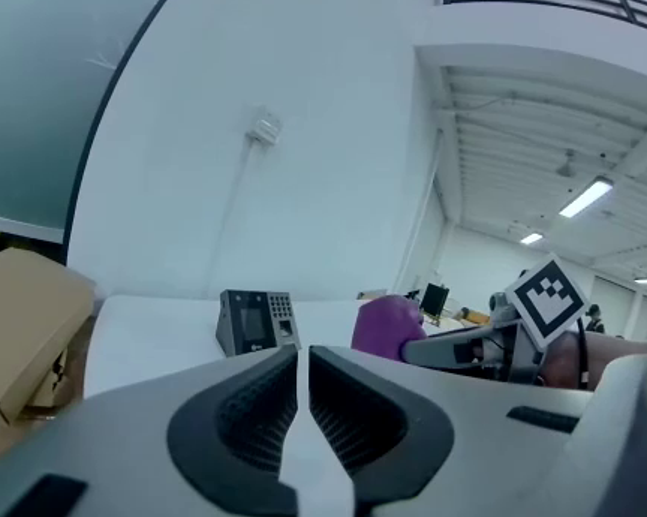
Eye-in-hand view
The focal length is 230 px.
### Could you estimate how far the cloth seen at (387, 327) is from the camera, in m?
0.254

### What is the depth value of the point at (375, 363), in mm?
90

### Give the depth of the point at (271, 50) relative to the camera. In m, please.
0.477

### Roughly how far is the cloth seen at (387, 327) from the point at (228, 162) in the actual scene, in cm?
52.9

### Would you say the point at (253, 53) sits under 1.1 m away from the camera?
yep

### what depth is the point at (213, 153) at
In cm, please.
48.0

